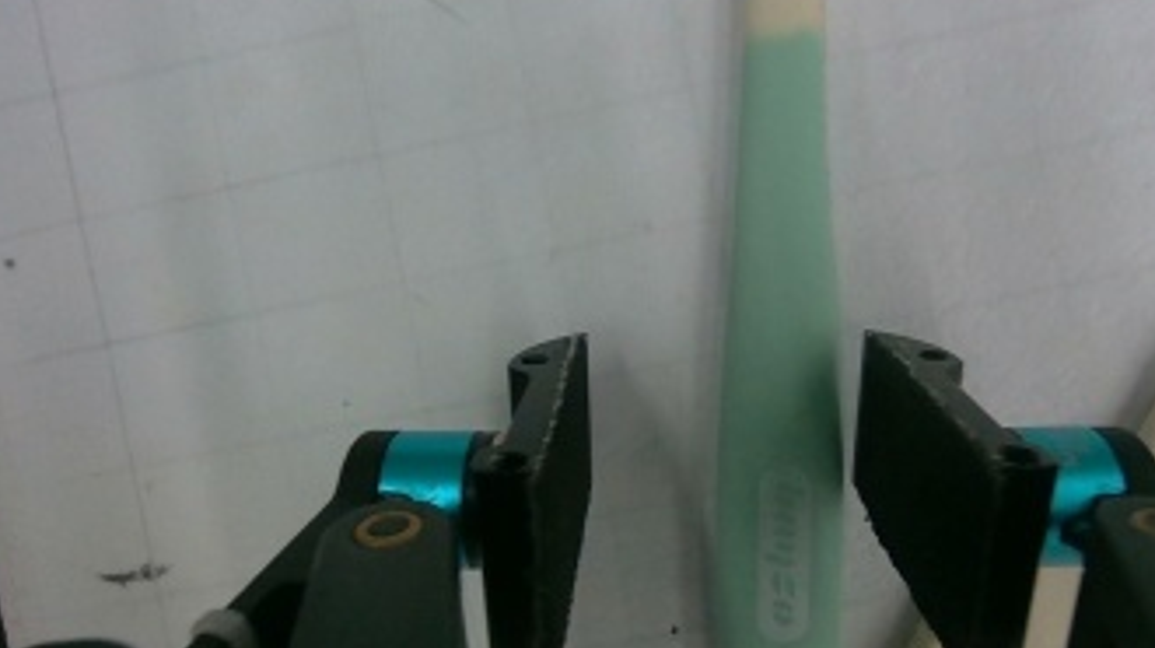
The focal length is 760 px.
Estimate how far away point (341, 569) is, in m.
0.061
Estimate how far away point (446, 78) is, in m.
0.113
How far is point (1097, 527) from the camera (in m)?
0.066
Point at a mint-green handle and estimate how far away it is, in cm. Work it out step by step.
Pixel: (778, 527)
Endpoints: (722, 406), (837, 409)
Apparent span = √((837 − 722)² + (409 − 406)²) = 115 px
True span ≈ 1.6 cm
Depth = focal length × true span / apparent span = 760 × 1.6 / 115 = 10.6 cm
